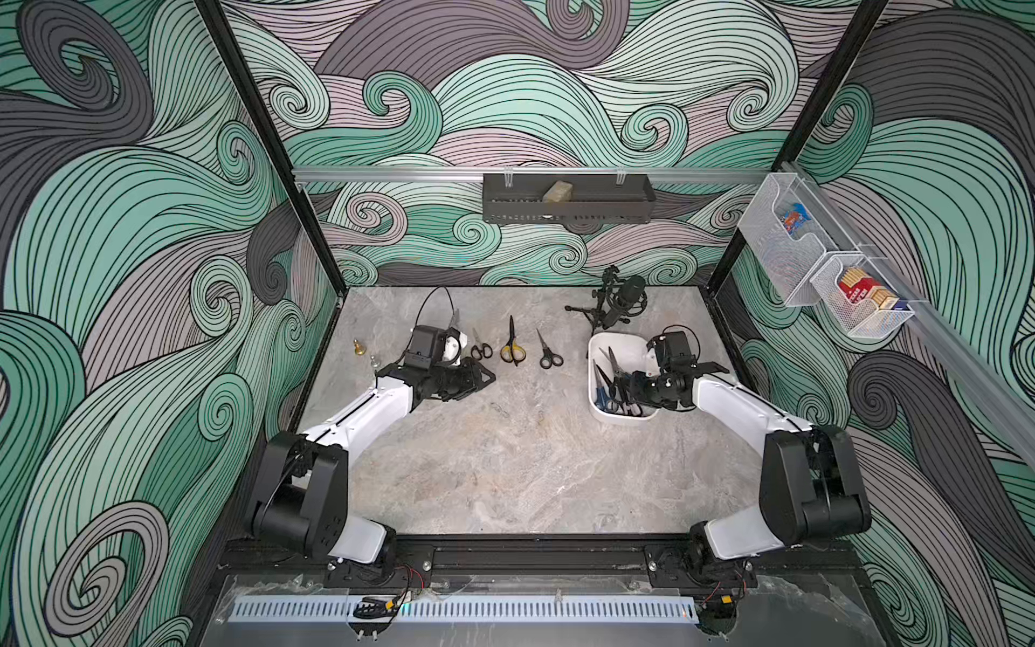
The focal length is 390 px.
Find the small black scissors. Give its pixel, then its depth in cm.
(478, 350), 108.7 cm
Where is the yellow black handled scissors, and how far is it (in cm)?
(512, 350), 107.0 cm
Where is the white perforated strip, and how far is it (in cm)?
(555, 608), 71.1 cm
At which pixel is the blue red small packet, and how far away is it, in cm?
(792, 220), 85.9 cm
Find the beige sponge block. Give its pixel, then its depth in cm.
(559, 191), 93.6 cm
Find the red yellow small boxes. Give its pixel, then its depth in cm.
(858, 284), 67.5 cm
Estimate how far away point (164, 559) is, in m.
0.63
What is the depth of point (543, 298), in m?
1.22
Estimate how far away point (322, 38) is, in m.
0.78
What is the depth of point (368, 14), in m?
0.75
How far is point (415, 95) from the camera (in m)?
0.85
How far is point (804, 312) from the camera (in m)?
0.91
